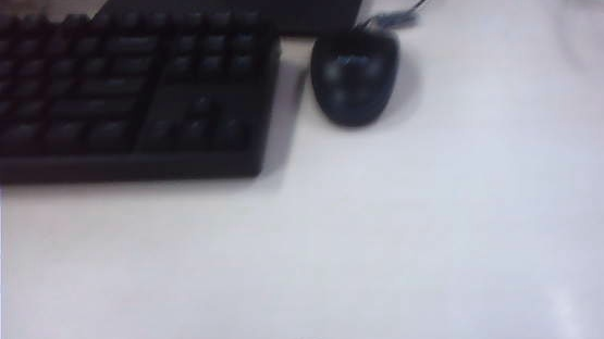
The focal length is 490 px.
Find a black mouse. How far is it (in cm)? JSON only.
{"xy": [354, 62], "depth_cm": 32.2}
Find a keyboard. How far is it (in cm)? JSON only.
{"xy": [128, 95], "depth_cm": 29.6}
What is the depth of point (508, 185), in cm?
28.6
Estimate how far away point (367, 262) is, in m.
0.25
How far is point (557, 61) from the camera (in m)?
0.39
